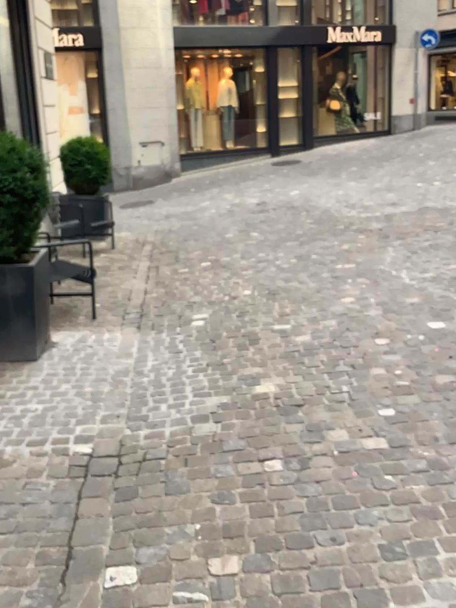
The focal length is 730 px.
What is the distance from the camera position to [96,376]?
162 inches

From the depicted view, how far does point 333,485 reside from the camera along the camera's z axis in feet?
8.97

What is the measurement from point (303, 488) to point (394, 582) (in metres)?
0.59

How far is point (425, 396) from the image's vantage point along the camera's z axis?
3.43 metres

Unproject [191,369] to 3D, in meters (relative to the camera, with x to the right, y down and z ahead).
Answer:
(-0.21, 0.37, 4.12)

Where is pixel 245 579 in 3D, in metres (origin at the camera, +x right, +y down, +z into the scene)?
(0.05, 0.83, 2.26)

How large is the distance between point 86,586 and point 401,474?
1.20 metres

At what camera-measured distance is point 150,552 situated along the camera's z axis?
2.43 meters

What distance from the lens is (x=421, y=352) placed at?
4002 mm

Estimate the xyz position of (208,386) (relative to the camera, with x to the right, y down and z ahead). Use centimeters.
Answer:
(-10, 43, 385)

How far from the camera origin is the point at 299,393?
3.63m

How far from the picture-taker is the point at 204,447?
3.14 metres

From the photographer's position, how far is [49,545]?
2.49 metres

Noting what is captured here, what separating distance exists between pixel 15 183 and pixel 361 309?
237cm

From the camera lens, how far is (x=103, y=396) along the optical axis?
150 inches
